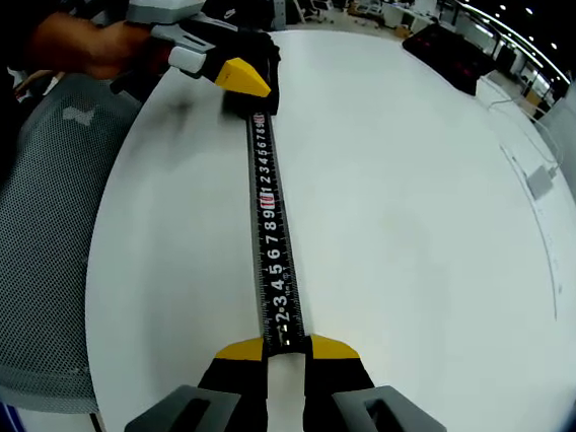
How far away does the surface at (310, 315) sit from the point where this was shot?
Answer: 124 mm
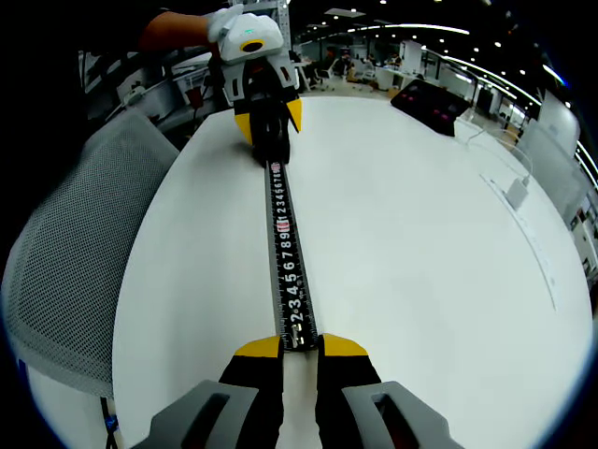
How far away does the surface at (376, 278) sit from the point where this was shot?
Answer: 147 mm
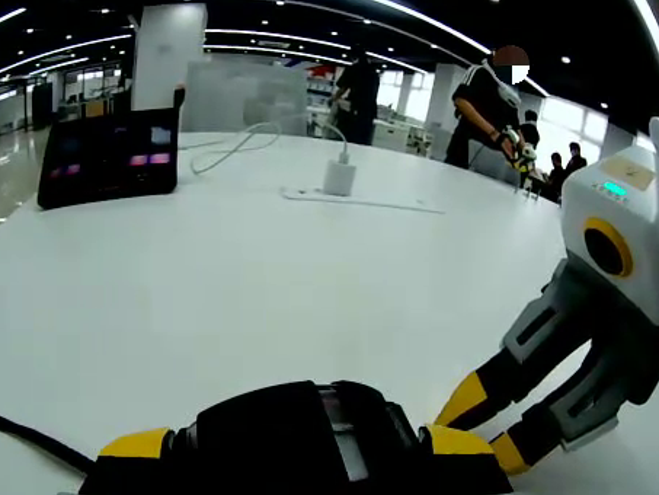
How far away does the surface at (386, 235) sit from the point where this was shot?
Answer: 401 mm
